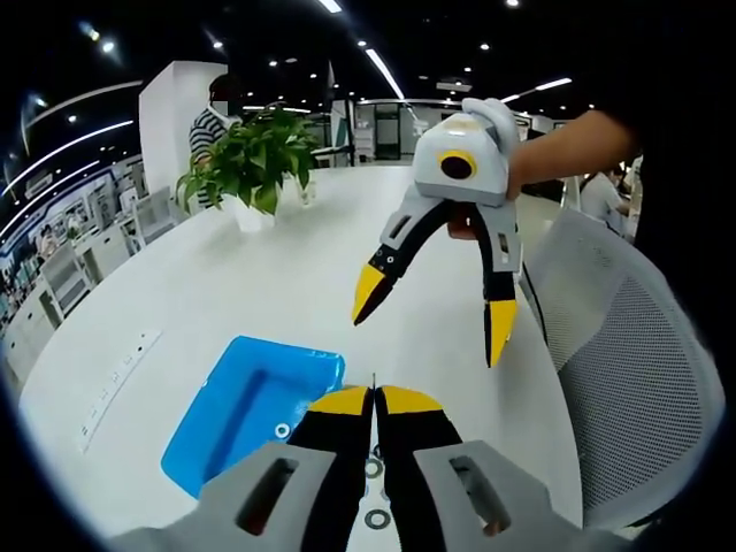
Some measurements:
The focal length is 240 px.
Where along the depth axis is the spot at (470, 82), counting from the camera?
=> About 142 inches from the camera.
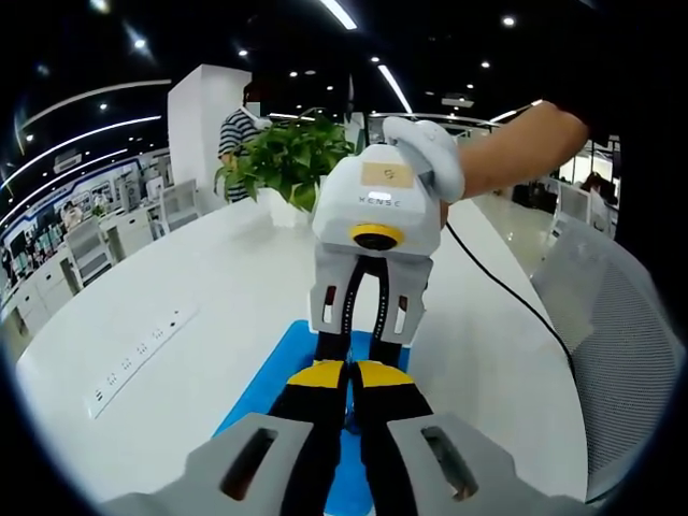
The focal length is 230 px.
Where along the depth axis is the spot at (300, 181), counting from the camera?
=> About 22 inches from the camera.
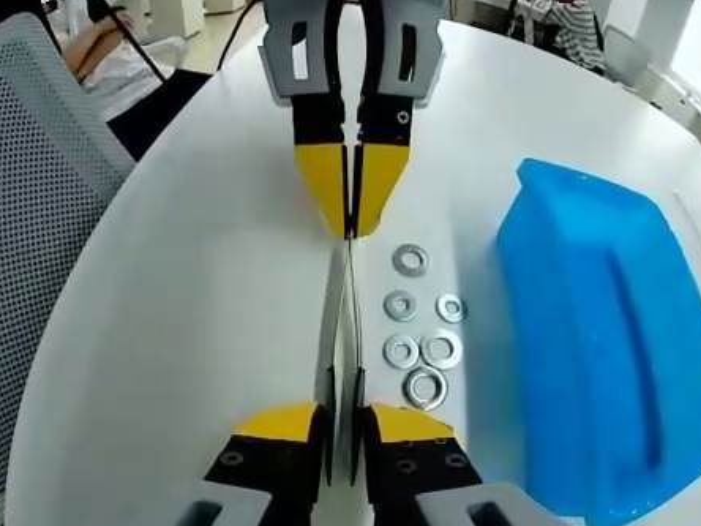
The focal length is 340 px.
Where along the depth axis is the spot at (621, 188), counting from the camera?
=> About 6 inches from the camera.
